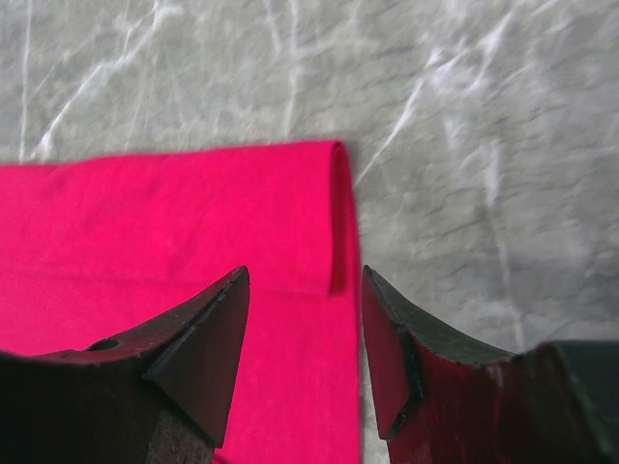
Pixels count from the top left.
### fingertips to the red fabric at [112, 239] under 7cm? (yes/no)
No

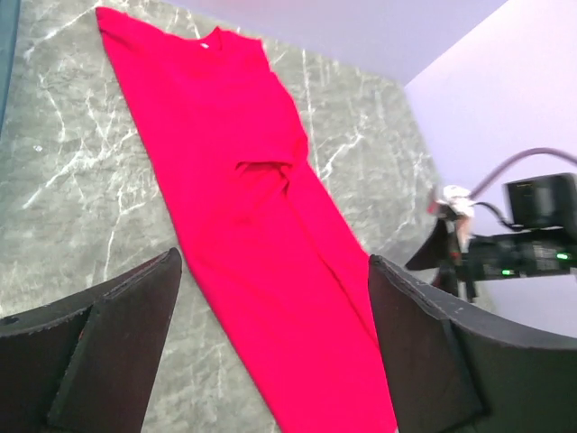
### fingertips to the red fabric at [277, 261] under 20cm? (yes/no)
No

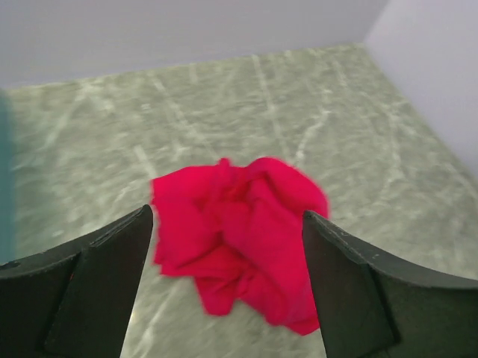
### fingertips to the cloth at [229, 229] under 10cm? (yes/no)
No

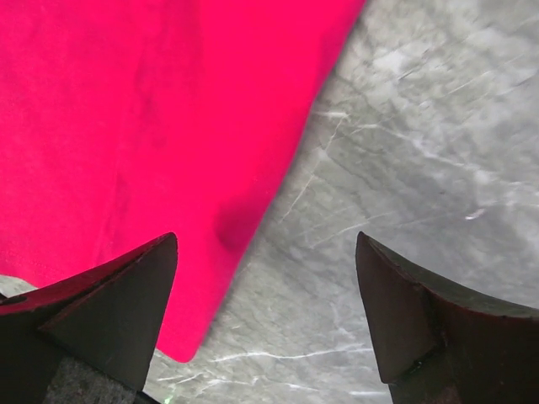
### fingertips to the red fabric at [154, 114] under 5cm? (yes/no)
No

